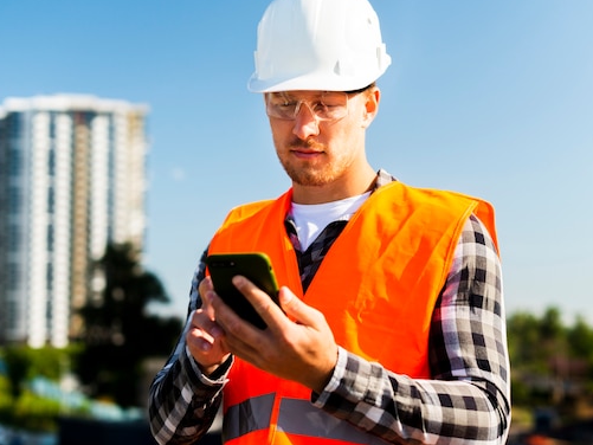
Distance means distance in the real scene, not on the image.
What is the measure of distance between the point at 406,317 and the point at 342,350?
20 centimetres

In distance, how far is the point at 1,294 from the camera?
73.6 meters

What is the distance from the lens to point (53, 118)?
74.8 metres

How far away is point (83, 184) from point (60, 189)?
206cm

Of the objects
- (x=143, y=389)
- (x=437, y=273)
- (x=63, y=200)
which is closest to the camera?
(x=437, y=273)

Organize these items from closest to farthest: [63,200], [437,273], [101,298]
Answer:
1. [437,273]
2. [101,298]
3. [63,200]

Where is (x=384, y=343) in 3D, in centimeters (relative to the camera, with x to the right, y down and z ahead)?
(14, 19, 140)

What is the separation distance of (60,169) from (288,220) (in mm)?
75693

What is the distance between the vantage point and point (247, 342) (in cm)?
119

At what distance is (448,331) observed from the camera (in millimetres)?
1391

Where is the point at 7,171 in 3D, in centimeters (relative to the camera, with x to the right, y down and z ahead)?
(-2336, -417, 7246)

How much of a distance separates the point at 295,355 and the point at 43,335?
252 feet

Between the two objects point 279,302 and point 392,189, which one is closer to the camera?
point 279,302

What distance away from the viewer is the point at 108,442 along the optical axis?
18.1 metres

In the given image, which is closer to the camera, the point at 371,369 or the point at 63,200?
the point at 371,369

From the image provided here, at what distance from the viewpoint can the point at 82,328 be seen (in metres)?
50.6

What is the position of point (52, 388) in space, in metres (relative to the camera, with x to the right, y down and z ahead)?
(-15.33, 10.46, 56.30)

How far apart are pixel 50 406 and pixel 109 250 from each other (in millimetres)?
9592

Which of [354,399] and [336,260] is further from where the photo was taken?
[336,260]

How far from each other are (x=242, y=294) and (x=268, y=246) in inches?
16.7

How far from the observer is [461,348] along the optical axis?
54.0 inches

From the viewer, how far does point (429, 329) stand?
4.64 ft

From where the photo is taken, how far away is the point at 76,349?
6576cm
